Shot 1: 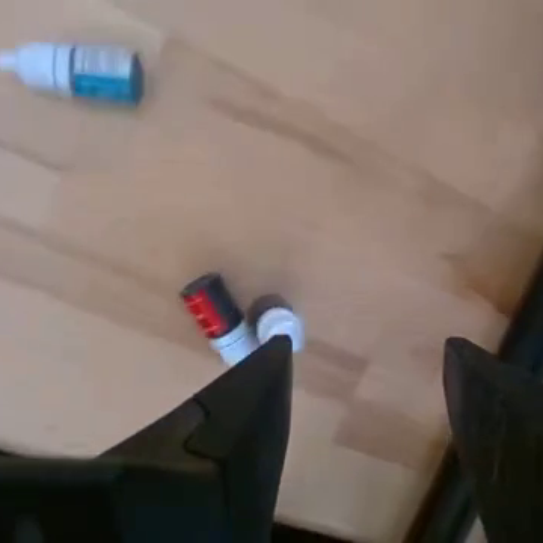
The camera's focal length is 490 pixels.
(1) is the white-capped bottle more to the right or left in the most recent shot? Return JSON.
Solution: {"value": "left"}
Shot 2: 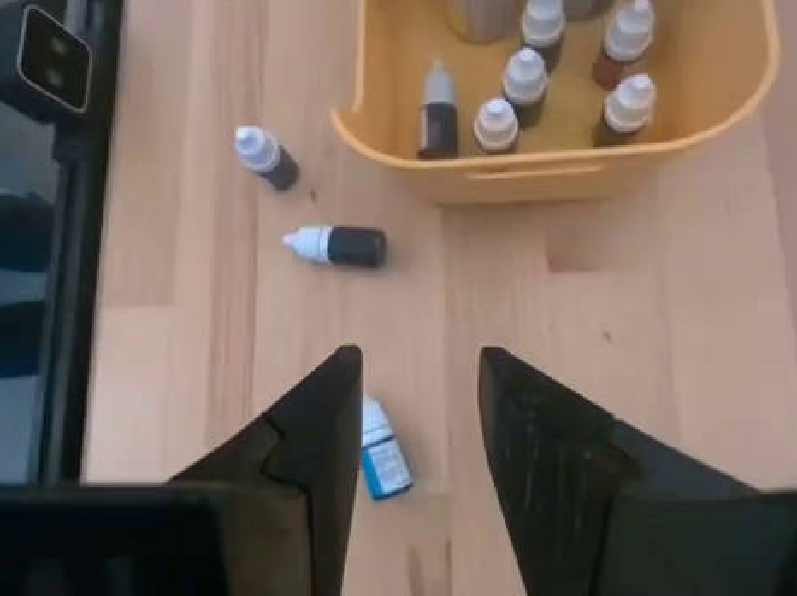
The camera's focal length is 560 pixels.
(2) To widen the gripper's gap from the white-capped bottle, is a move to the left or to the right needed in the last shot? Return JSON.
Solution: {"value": "left"}
